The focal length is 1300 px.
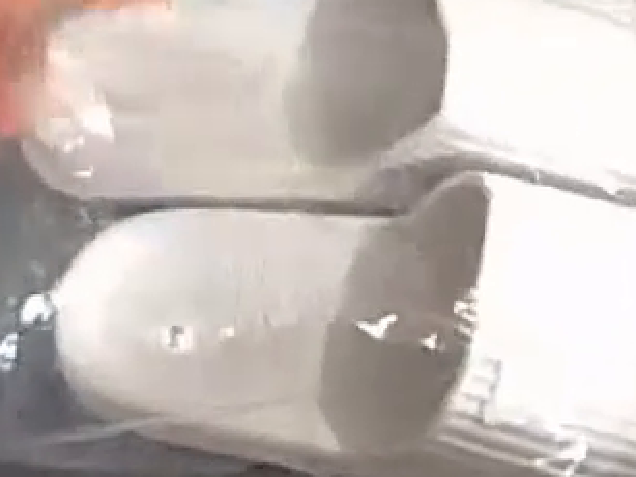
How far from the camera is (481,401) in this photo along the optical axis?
0.424 metres

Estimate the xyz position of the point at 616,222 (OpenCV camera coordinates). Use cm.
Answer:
(10.5, -0.6, 45.4)

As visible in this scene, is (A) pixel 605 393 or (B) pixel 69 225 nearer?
(A) pixel 605 393

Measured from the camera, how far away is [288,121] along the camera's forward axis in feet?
1.670

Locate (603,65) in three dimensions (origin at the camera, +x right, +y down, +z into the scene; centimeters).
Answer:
(10.8, -6.5, 49.2)

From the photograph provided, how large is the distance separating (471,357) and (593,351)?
0.145 ft

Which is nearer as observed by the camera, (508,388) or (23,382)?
(508,388)

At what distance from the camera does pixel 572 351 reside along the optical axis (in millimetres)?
433

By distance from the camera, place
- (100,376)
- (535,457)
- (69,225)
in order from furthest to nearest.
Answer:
1. (69,225)
2. (100,376)
3. (535,457)

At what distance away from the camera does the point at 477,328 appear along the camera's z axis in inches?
16.73

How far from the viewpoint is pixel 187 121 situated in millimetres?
504

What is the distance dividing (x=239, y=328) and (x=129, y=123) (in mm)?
87

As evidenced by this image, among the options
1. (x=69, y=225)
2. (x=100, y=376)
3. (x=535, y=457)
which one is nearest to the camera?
(x=535, y=457)

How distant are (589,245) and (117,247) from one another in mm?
175

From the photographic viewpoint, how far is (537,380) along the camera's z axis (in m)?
0.426

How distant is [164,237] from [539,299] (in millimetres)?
148

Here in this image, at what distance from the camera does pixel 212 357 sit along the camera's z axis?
48.3 cm

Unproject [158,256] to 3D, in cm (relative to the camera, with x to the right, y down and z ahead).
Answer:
(-6.0, 0.7, 49.3)

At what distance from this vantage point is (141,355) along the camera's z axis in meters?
0.481

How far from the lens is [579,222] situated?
44.8 centimetres

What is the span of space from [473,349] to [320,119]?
0.127 m

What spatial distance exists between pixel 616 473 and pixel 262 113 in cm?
19.4
